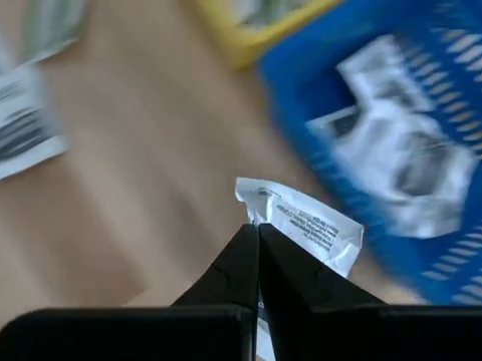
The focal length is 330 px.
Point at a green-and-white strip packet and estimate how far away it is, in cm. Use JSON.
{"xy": [55, 15], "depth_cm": 18.7}
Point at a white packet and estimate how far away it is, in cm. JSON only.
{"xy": [1, 109], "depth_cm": 17.6}
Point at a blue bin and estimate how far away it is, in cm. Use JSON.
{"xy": [477, 266], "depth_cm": 16.4}
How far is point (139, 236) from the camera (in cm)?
17.8
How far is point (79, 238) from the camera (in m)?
0.174
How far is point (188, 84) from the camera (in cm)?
19.3
